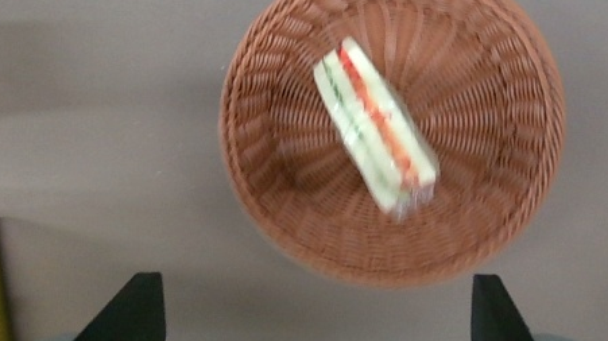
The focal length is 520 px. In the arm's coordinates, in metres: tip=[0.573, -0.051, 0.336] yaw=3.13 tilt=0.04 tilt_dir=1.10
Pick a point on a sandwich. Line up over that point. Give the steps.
Sandwich: pixel (374, 128)
Where the gripper would land: (350, 113)
Offset right in the image ≈ 0.019 m
Offset up in the image ≈ -0.009 m
Image right, in the arm's axes = (cos(yaw), sin(yaw)) = (cos(3.13), sin(3.13)) = (-1.000, 0.012)
Image up, in the arm's axes = (-sin(yaw), cos(yaw)) = (-0.012, -1.000)
Move = offset right · image right + offset up · image up = 0.019 · (-1.000, 0.012) + (-0.009) · (-0.012, -1.000) = (-0.019, 0.009) m
New position = tip + move = (0.573, -0.051) + (-0.019, 0.009) = (0.554, -0.042) m
Length of the move = √((-0.019)² + 0.009²) = 0.021 m
Lined up already (within 0.02 m)? 0.021 ≥ 0.02, so no
